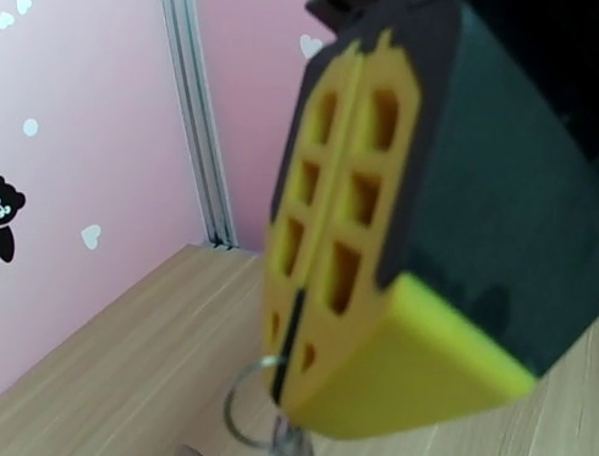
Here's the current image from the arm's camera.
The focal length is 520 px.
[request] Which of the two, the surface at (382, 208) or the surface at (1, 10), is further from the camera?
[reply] The surface at (1, 10)
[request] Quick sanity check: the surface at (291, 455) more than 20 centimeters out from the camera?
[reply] No
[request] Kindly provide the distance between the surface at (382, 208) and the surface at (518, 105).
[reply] About 2.3 centimeters
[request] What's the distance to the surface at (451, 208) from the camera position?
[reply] About 6.0 centimeters
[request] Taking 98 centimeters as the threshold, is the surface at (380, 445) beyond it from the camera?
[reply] No
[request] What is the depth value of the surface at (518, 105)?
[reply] About 6.2 centimeters
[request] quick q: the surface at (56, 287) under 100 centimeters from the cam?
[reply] Yes
